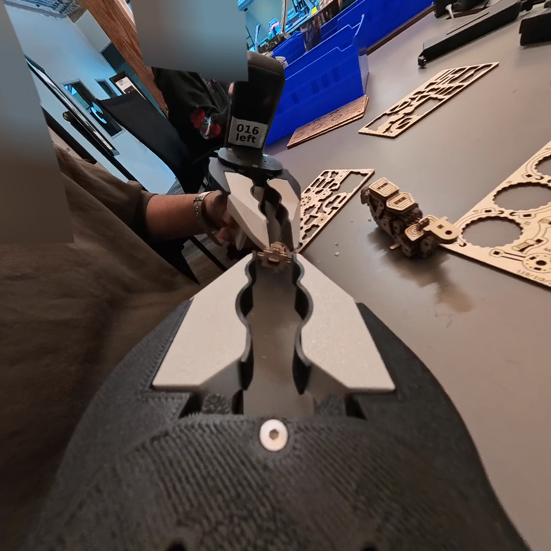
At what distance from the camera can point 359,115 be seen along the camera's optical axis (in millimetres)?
433

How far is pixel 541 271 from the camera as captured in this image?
0.143 metres

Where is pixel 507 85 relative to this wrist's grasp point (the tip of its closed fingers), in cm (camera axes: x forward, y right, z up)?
(12.7, 28.1, 21.6)

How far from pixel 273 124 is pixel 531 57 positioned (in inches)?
17.49

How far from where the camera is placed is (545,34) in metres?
0.292

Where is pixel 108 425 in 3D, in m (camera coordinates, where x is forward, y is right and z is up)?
(0.055, -0.040, -0.036)

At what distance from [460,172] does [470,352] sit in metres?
0.188

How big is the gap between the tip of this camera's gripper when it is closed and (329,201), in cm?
19.1

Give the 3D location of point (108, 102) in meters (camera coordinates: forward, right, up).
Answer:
(1.071, -0.774, 0.801)

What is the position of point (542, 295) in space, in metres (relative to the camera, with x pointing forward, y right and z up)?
(0.138, 0.160, -0.012)

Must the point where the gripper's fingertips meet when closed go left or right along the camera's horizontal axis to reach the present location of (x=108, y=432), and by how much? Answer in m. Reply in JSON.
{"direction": "left", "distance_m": 0.039}

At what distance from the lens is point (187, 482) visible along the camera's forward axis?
4.3cm

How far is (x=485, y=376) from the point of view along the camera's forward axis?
128mm

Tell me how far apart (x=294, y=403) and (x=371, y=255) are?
0.145 m

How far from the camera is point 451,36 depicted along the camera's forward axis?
1.332 ft

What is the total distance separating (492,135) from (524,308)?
0.684 ft

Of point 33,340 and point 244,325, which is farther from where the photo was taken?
point 33,340

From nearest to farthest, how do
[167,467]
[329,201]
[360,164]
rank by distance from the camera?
[167,467] → [329,201] → [360,164]

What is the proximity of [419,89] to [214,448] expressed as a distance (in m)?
0.541

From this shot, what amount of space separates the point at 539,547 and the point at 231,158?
1.010 ft

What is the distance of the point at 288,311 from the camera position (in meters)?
0.228

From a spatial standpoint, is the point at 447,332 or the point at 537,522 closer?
the point at 537,522

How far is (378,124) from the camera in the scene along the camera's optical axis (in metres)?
0.380

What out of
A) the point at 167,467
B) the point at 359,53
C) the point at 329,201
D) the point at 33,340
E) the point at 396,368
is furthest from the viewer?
the point at 359,53

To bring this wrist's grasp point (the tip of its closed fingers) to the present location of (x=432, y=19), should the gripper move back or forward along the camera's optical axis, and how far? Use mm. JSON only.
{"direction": "forward", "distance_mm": 451}

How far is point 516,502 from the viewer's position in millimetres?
99

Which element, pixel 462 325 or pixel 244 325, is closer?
pixel 244 325
